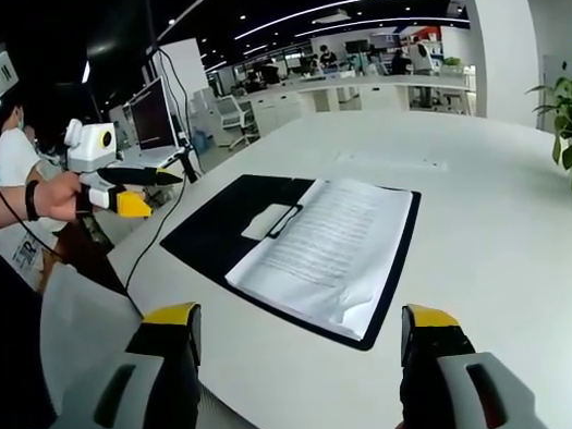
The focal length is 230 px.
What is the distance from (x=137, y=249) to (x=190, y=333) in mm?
536

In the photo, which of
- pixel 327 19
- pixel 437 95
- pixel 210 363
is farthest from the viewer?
pixel 327 19

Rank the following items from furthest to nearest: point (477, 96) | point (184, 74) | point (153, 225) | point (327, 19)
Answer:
1. point (327, 19)
2. point (184, 74)
3. point (477, 96)
4. point (153, 225)

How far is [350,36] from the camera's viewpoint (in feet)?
14.058

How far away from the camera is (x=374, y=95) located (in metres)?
2.025

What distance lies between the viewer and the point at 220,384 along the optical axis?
203 millimetres

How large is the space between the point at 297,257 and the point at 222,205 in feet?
0.951

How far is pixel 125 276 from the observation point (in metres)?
0.410

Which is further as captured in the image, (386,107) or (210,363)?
(386,107)

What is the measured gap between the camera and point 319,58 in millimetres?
4632

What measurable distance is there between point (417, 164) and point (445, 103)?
404.2cm

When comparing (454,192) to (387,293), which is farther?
(454,192)

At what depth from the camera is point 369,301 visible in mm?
242

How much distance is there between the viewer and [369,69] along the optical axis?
2.686 meters

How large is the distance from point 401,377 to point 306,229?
26.3cm

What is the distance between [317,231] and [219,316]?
0.648 ft

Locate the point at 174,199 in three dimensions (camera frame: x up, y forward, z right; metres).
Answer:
(0.045, 0.669, -0.353)

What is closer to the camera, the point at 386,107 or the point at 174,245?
the point at 174,245

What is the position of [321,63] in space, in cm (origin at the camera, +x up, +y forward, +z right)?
(365.0, 465.0, 83.2)

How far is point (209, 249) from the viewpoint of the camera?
41.5 centimetres

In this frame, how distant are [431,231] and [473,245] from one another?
0.244 ft

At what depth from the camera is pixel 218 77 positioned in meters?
4.680

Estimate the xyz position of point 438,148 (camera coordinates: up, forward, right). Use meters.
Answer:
(0.184, 0.521, 0.425)
